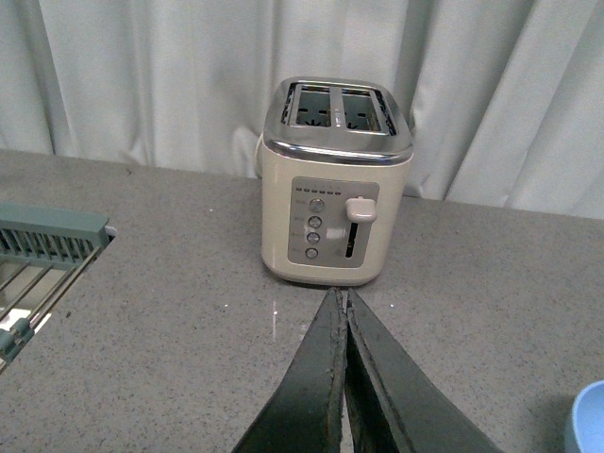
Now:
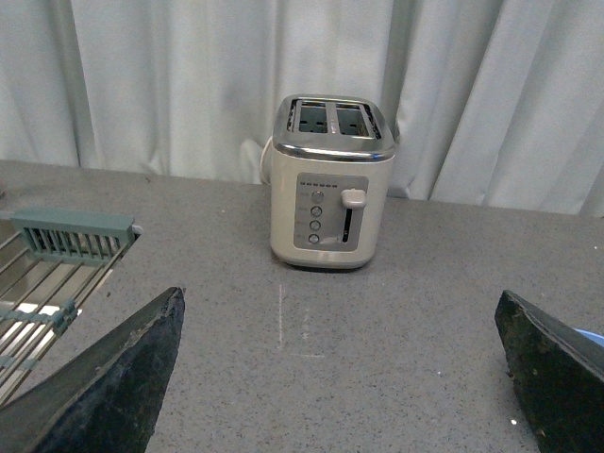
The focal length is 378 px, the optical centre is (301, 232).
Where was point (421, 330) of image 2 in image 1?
[437, 367]
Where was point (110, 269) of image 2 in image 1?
[81, 274]
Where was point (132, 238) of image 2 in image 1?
[106, 240]
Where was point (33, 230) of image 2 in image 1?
out of view
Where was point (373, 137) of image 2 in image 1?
[386, 132]
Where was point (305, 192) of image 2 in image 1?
[301, 200]
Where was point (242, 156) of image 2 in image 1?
[234, 145]
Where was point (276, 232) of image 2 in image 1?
[268, 243]
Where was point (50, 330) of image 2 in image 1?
out of view
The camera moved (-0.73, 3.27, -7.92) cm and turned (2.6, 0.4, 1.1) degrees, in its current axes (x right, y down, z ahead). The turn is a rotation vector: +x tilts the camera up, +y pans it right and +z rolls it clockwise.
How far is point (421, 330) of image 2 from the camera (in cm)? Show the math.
In image 1: (437, 367)
Lens distortion: small
With the camera's turn undone = (437, 367) rotated by (-2.6, -0.4, -1.1) degrees = (439, 384)
Disparity in y = 384 - 330 = 54 px
Pixels from centre = 384 - 232 = 152 px
Depth = (focal length * move down - pixels from centre * move ahead) / disparity = (378 * 3.27 - 152 * (-7.92)) / 54 = (1236.06 - (-1203.84)) / 54 = 2439.9 / 54 = 45.2 cm
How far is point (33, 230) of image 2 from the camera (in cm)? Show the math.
In image 1: out of view, so can't triangulate
Depth ≈ 62.2 cm
